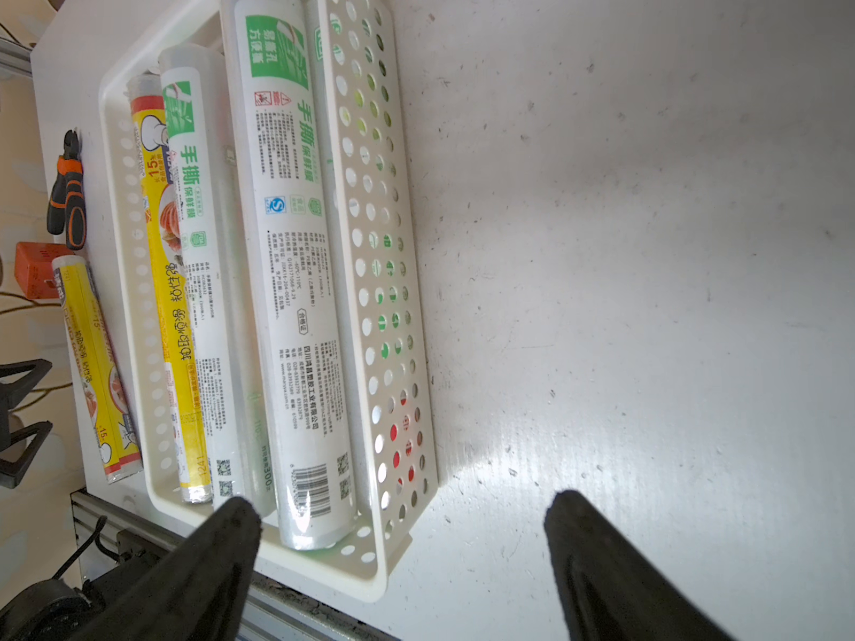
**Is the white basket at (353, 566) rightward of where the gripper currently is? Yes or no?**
No

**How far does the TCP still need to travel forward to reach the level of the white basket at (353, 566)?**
Moving straight along its axis, the tool tip reaches the level of the white basket at (353, 566) after 5.6 cm.

